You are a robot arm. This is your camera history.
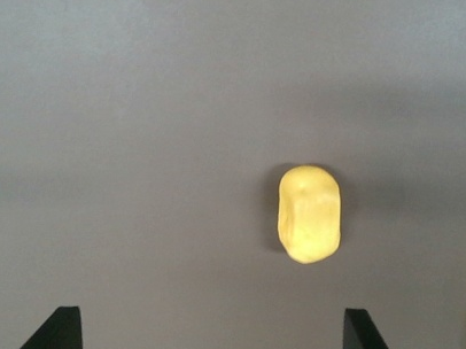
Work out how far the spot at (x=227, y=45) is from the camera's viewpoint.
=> 0.401 m
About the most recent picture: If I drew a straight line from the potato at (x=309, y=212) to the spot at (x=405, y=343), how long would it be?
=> 0.208 m
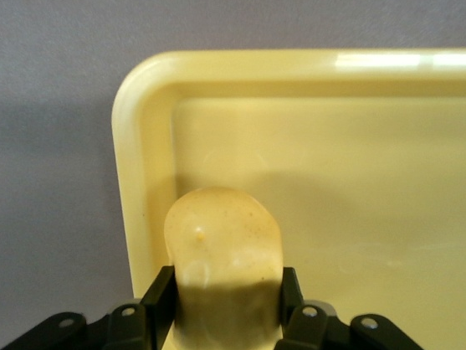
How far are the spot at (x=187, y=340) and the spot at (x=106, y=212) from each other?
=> 0.106 m
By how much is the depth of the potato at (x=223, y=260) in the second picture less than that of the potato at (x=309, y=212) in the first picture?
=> 0.251 m
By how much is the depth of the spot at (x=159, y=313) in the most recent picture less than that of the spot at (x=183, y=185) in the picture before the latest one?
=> 0.307 m
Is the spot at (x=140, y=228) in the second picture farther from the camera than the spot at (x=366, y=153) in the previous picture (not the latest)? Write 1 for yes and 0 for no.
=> 0
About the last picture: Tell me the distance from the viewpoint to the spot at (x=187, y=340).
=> 0.140 m
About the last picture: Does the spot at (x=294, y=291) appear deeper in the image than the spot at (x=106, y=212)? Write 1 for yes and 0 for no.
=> 0
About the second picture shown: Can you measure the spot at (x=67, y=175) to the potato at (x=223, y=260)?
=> 0.128 m
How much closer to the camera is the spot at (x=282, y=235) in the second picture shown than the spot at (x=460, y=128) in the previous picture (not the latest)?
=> 0.200 m
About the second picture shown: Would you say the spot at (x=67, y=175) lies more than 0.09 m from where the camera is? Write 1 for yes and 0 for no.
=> 1
